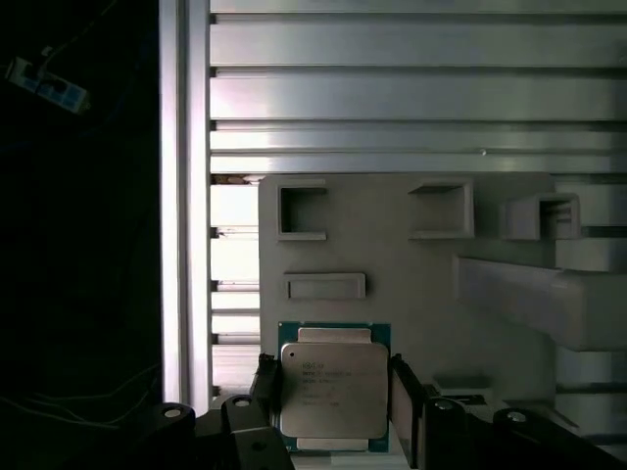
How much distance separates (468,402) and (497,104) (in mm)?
215

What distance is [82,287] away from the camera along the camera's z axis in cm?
111.0

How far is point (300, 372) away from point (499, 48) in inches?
10.86

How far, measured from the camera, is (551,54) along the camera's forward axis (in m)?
0.284

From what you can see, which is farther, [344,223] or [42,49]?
[42,49]

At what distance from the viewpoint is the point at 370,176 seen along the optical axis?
11.07 inches

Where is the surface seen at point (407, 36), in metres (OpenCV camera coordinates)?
(0.071, -0.152, 0.285)

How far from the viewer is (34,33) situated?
110.2 centimetres

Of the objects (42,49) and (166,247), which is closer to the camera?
(166,247)

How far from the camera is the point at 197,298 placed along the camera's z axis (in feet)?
0.950

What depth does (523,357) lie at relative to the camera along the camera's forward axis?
28.5 cm

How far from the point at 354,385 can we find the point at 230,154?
198 mm

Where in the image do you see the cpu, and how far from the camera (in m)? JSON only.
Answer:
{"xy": [333, 397], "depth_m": 0.150}

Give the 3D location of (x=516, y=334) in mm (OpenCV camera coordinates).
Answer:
(151, 68, 284)

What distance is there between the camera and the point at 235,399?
4.54 inches

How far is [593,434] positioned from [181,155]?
0.374 metres

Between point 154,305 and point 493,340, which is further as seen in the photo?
point 154,305

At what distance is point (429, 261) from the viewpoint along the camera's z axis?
11.08 inches
